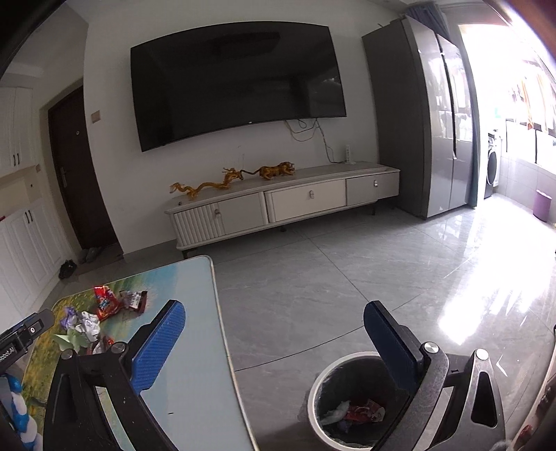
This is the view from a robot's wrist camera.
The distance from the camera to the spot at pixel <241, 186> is 138 centimetres.
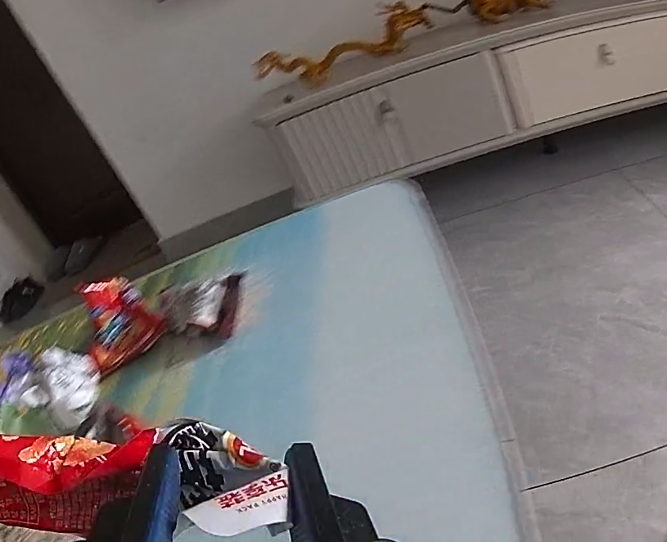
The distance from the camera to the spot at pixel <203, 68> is 144 centimetres.
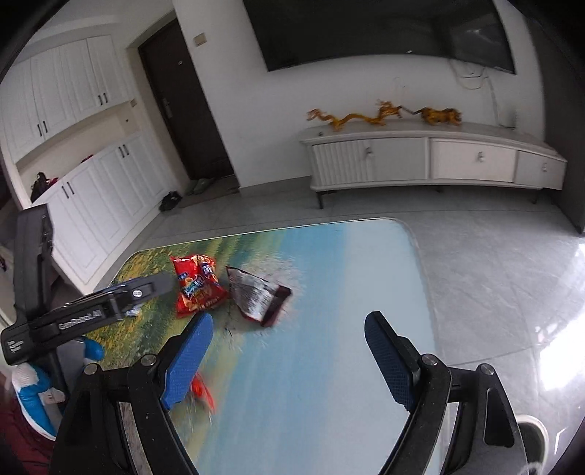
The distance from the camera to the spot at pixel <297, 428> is 14 centimetres.
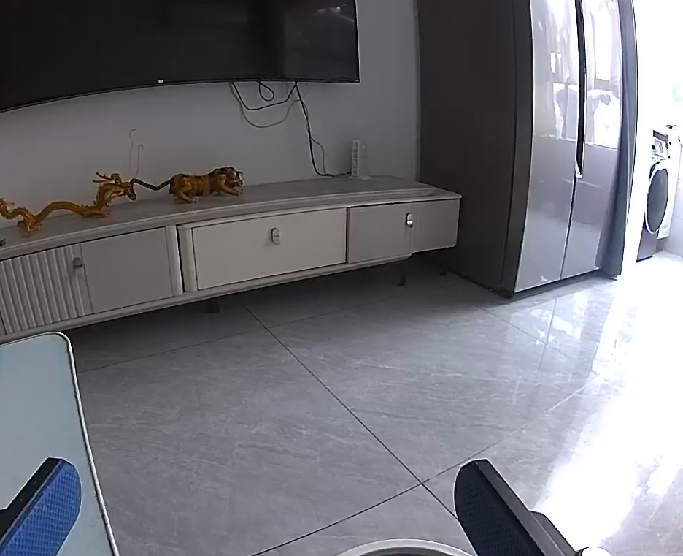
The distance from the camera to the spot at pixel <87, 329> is 141 centimetres.
